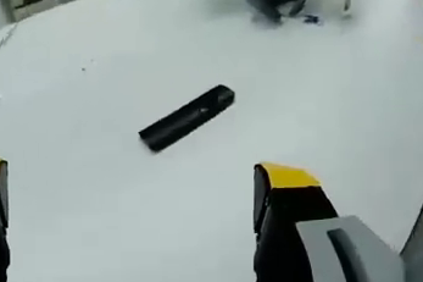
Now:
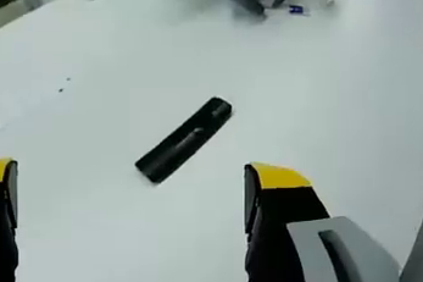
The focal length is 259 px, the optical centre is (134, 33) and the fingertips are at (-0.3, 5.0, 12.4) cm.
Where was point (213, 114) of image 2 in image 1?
[219, 98]
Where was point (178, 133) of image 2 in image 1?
[183, 110]
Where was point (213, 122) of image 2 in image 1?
[218, 105]
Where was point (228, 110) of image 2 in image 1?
[231, 96]
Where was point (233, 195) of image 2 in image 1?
[234, 181]
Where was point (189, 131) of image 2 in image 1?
[194, 109]
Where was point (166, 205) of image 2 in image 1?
[166, 176]
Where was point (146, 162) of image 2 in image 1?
[150, 133]
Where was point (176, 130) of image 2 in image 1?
[182, 107]
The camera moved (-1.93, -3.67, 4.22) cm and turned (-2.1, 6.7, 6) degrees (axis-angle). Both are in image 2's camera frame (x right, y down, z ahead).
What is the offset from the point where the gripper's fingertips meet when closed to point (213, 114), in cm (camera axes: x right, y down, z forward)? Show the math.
Match in image 1: (219, 98)
Lens distortion: small
With the camera's turn undone = (219, 98) rotated by (2.1, -6.7, -6) degrees = (192, 79)
Shift in y = 79 − 114 = -35 px
Pixels from centre = 79 − 33 = 46 px
Depth = (focal length × move down − pixels from centre × move ahead) / shift = (259 × (-3.67) − 46 × 4.22) / (-35) = (-950.53 − 194.12) / (-35) = -1144.65 / (-35) = 32.7 cm
Right of the camera ≈ 10.8 cm
Down from the camera ≈ 10.9 cm
Offset = (right, down, depth) − fingertips = (10.8, 10.9, 32.7) − (-0.3, 5.0, 12.4) = (11.1, 5.9, 20.3) cm
Would closing now pinch that exact spot? no
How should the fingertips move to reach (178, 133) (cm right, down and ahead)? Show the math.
Match in image 1: (183, 110)
Lens distortion: small
With the camera's turn undone = (183, 110) rotated by (2.1, -6.7, -6) degrees = (159, 95)
Shift in y = 95 − 133 = -38 px
Pixels from centre = 95 − 33 = 62 px
Depth = (focal length × move down − pixels from centre × move ahead) / shift = (259 × (-3.67) − 62 × 4.22) / (-38) = (-950.53 − 261.64) / (-38) = -1212.17 / (-38) = 31.9 cm
Right of the camera ≈ 5.8 cm
Down from the camera ≈ 13.1 cm
Offset = (right, down, depth) − fingertips = (5.8, 13.1, 31.9) − (-0.3, 5.0, 12.4) = (6.1, 8.1, 19.5) cm
Would closing now pinch that exact spot? no
